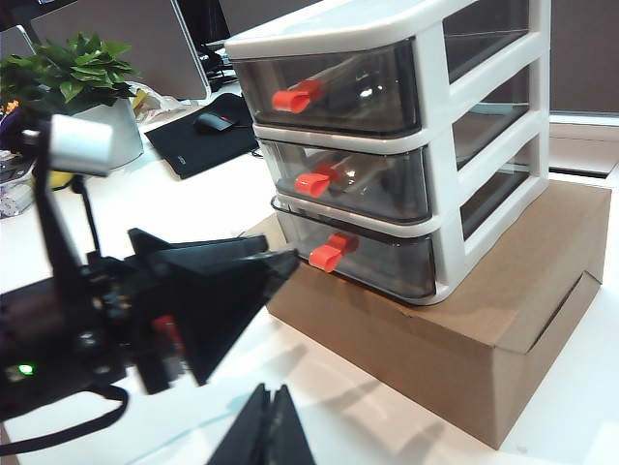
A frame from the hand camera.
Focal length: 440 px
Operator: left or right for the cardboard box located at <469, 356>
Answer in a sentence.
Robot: From the hand's current position, the cardboard box located at <469, 356> is to the right.
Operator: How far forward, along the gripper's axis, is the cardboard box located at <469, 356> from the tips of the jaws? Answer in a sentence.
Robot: Along the tool axis, the cardboard box located at <469, 356> sits beyond the tool tip by 11.0 cm.
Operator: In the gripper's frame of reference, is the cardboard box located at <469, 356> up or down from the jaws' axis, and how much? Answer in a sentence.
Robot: The up/down offset of the cardboard box located at <469, 356> from the tool axis, in the gripper frame, is 10.3 cm down.
